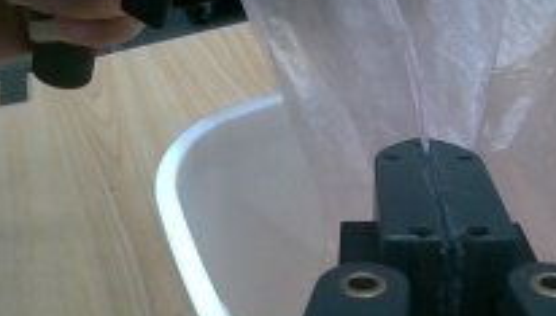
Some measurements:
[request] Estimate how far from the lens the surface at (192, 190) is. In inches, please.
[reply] 7.3
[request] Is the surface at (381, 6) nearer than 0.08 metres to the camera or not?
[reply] No
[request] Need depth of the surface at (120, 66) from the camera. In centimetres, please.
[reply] 50.8
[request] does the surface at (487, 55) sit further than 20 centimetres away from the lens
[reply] No
